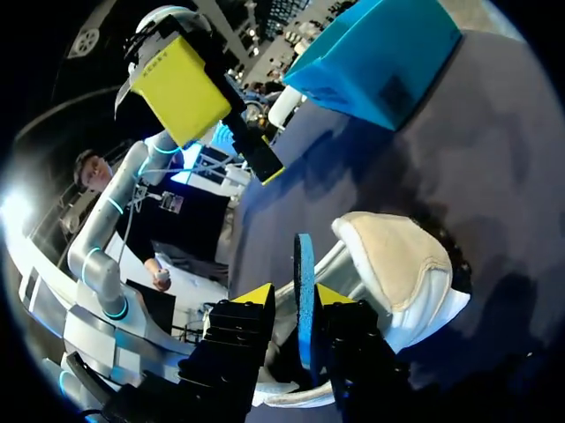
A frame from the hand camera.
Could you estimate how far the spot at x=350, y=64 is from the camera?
About 14.9 centimeters
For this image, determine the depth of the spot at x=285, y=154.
About 58.2 centimeters
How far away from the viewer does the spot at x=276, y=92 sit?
About 291.8 centimeters
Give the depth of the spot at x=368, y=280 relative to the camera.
About 6.5 centimeters
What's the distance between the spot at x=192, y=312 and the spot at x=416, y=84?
About 332.3 centimeters
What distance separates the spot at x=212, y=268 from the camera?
About 282.2 centimeters
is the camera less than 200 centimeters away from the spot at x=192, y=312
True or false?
False
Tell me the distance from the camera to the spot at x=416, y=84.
About 16.4 centimeters
